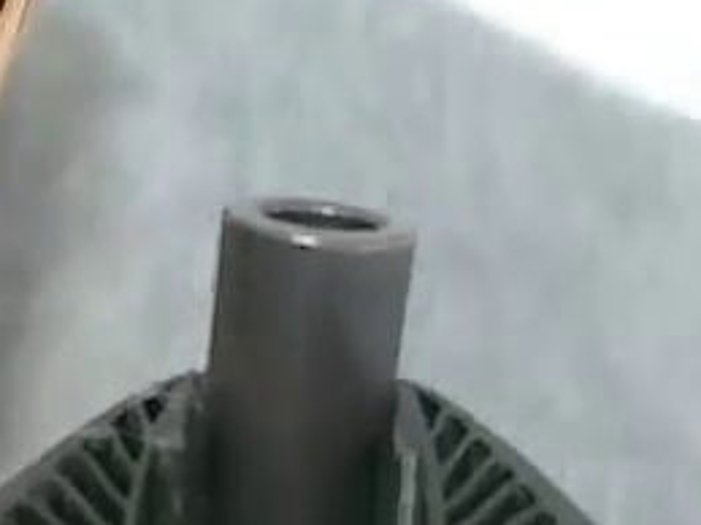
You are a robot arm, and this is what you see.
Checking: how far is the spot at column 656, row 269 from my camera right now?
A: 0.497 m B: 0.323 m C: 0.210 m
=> B
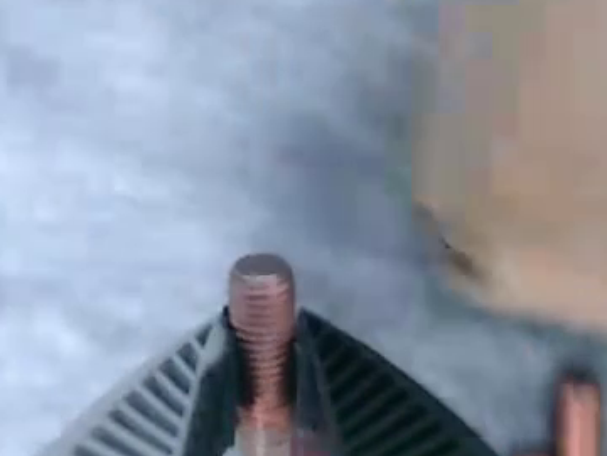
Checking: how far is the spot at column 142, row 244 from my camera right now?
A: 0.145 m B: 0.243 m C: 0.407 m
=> A
